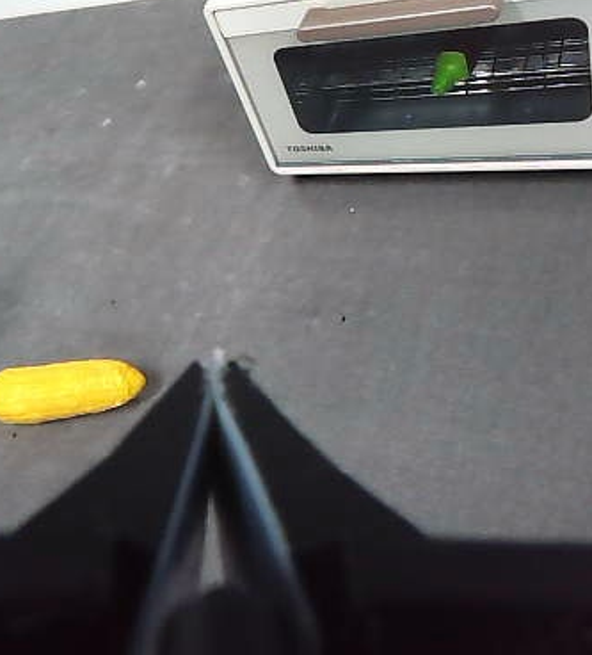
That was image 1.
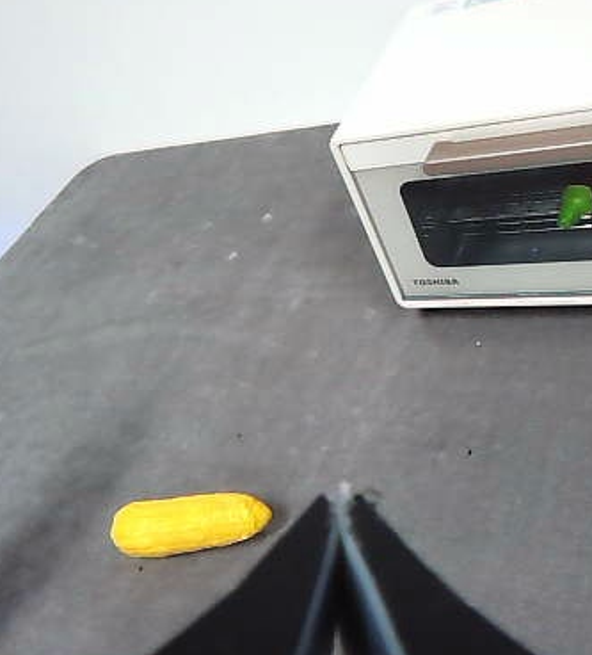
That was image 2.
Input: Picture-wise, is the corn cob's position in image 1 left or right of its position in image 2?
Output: left
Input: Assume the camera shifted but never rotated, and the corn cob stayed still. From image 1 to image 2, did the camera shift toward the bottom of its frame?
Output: no
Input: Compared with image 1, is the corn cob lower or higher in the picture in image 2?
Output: lower
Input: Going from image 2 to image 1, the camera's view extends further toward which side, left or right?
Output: right
